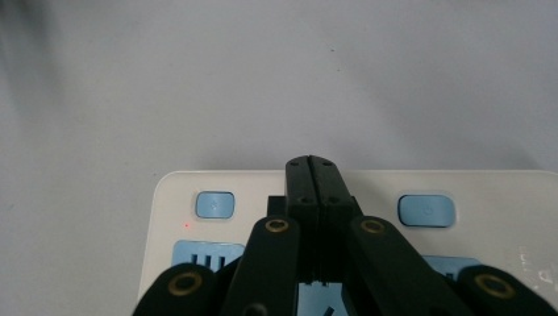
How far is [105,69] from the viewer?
20.4 centimetres

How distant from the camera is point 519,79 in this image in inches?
5.23

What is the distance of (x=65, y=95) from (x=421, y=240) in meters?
0.244

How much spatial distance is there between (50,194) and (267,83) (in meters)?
0.161

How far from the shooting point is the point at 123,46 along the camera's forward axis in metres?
0.205

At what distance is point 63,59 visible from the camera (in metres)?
0.217

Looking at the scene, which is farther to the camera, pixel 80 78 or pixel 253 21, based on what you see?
pixel 80 78

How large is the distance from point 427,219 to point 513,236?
0.027 metres

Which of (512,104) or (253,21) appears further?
(253,21)

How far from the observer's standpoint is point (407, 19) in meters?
0.155

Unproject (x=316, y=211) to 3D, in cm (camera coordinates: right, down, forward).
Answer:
(1.0, 1.4, 7.3)

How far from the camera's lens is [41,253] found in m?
0.177

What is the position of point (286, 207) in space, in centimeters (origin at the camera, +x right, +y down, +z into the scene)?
(0.2, 1.3, 7.8)

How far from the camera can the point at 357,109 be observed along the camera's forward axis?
0.149m

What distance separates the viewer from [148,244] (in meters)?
0.128

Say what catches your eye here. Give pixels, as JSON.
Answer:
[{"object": "white power strip", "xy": [355, 191]}]

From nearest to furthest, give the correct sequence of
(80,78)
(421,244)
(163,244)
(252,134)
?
(421,244) → (163,244) → (252,134) → (80,78)

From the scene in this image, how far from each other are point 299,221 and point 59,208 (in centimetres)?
18.3
